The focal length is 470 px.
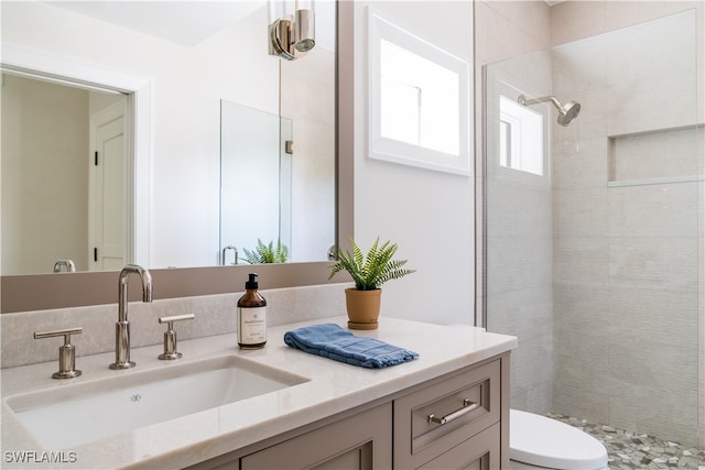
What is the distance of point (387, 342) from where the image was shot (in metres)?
1.08

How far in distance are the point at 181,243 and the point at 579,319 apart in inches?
76.8

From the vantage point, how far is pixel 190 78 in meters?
1.15

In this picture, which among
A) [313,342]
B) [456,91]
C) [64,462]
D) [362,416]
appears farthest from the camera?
[456,91]

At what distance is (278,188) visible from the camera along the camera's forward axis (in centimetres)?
139

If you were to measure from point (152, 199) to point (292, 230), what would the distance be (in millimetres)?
449

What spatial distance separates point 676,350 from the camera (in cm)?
205

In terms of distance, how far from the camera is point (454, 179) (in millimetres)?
2066

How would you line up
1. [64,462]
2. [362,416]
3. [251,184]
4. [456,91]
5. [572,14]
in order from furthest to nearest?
[572,14] → [456,91] → [251,184] → [362,416] → [64,462]

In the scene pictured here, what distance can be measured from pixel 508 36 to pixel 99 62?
2137 mm

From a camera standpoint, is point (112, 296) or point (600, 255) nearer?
point (112, 296)

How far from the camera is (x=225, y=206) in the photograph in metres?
1.22

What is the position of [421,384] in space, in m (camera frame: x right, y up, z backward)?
(0.13, -0.29, -0.89)

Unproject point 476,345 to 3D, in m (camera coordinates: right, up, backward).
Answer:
(0.28, -0.25, -1.06)

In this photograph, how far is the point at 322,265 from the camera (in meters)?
1.48

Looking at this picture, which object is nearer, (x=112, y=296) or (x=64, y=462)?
(x=64, y=462)

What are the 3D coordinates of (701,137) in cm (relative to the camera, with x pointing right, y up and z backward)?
(153, 43, -205)

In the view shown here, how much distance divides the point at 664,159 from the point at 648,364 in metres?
0.92

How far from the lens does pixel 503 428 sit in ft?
3.70

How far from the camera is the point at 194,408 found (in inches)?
35.7

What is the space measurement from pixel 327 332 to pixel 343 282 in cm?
45

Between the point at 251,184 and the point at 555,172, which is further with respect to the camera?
the point at 555,172

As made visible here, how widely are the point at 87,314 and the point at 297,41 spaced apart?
921mm
